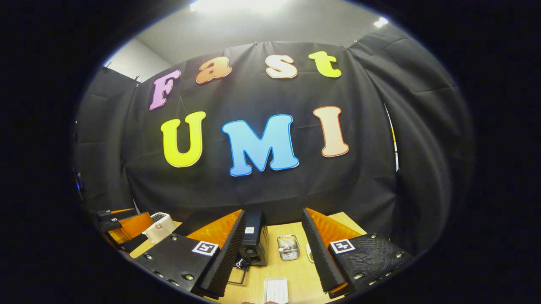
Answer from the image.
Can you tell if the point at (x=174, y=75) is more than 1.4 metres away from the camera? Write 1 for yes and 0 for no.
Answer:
0
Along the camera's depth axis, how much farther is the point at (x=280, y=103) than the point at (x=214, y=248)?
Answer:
approx. 0.552 metres
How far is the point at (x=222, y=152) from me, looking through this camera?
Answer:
approx. 0.613 metres
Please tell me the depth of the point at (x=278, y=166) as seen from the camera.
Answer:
approx. 0.613 metres
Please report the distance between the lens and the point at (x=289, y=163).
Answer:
approx. 0.613 metres
